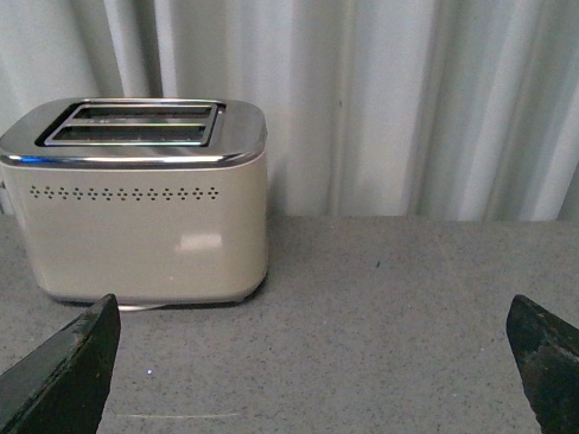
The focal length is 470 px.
<question>Please tell me whether the pale curtain at (x=419, y=53) or the toaster at (x=140, y=209) is farther from the camera.
Options: the pale curtain | the toaster</question>
<answer>the pale curtain</answer>
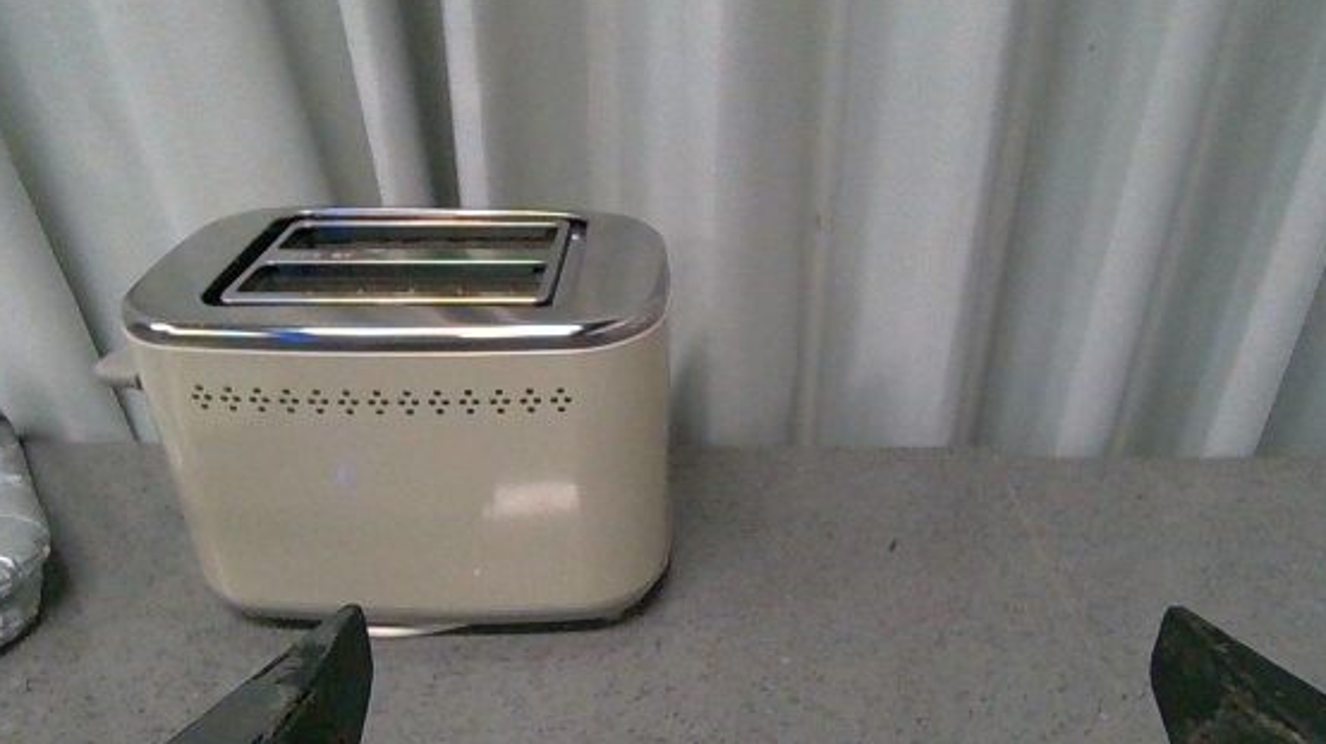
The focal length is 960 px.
<question>Please tell me whether the toaster at (x=412, y=434) or the curtain at (x=975, y=120) is farther from the camera.
Options: the curtain | the toaster</question>
<answer>the curtain</answer>
